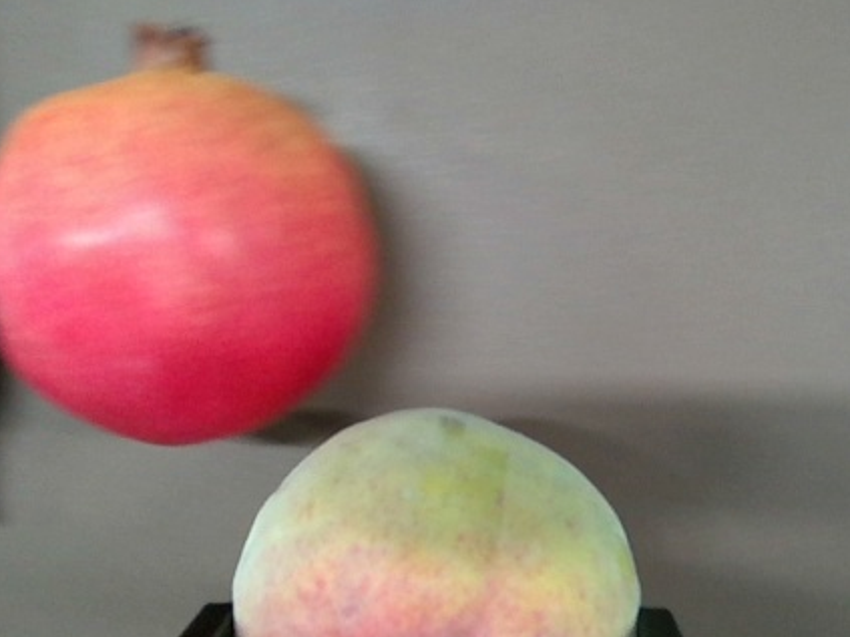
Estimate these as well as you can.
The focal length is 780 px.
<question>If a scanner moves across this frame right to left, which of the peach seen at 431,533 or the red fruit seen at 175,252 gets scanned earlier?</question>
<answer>the peach</answer>
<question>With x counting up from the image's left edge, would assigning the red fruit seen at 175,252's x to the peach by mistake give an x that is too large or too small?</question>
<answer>too small</answer>
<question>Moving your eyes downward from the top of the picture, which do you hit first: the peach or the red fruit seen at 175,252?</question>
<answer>the red fruit</answer>
